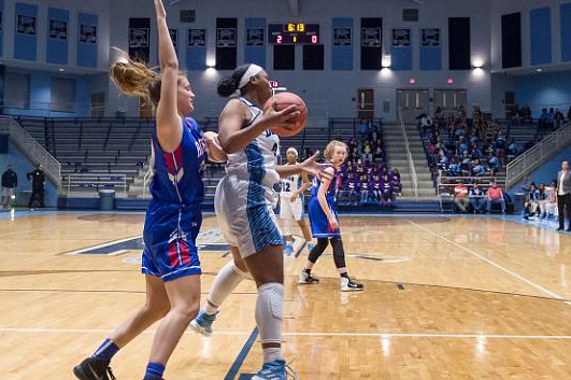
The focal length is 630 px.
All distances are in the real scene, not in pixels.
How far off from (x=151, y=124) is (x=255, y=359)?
91.0 ft

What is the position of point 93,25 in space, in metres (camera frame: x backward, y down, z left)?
(-31.23, -8.33, 9.73)

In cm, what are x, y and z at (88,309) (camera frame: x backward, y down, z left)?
(-546, 106, 174)

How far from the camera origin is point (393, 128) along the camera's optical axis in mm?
30158

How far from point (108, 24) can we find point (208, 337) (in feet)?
98.4

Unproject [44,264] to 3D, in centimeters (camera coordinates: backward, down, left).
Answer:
(-859, 104, 336)

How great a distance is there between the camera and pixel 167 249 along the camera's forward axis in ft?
9.72

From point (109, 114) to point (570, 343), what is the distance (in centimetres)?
2941

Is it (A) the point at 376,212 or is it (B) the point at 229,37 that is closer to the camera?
(A) the point at 376,212

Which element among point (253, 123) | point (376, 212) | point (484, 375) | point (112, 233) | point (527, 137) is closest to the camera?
point (253, 123)

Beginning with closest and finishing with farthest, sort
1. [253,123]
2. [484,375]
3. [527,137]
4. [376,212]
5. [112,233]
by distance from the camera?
[253,123] → [484,375] → [112,233] → [376,212] → [527,137]

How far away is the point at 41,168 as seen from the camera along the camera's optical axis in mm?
24558

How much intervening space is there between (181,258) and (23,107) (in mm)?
31752

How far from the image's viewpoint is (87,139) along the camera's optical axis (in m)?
28.4

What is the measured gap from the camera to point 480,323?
5178mm

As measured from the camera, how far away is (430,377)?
364 centimetres

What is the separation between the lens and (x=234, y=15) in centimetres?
3161

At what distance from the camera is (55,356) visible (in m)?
3.92

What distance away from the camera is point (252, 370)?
12.3 ft

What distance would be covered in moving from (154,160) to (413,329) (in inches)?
108

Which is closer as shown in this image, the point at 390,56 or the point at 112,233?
the point at 112,233

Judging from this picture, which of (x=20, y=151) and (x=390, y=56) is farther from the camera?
(x=390, y=56)

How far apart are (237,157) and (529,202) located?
1951cm
